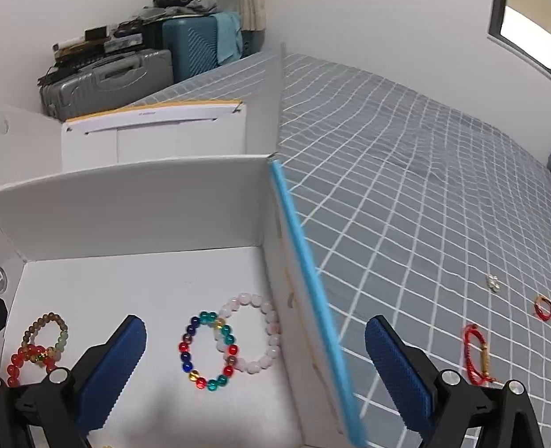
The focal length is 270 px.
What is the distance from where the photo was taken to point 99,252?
0.886ft

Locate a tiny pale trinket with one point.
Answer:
[493, 282]

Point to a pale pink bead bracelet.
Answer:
(256,332)

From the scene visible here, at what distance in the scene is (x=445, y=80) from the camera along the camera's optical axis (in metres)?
0.824

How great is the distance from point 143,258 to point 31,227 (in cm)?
14.7

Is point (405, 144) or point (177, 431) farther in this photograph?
point (405, 144)

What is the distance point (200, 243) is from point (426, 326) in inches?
10.80

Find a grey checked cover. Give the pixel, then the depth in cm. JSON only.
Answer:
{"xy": [428, 203], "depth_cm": 45.5}

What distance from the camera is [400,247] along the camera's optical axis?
0.352m

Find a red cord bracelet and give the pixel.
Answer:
[477, 356]

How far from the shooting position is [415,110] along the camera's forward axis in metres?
0.811

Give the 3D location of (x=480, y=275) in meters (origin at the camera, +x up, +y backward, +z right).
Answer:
(-0.072, -0.333, 0.323)

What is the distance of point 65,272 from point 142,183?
0.526 feet

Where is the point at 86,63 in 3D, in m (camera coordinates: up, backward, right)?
(0.533, -0.602, -0.591)

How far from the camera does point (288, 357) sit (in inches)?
8.33

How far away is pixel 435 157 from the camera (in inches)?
24.36

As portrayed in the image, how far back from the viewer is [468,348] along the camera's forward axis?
0.232 metres

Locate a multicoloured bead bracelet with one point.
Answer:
(207, 349)

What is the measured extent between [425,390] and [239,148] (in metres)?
0.439

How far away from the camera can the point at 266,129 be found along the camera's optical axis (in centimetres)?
27.9

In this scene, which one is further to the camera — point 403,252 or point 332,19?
point 332,19

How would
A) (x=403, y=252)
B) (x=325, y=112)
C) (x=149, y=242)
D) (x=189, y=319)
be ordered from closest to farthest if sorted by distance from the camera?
(x=189, y=319), (x=149, y=242), (x=403, y=252), (x=325, y=112)
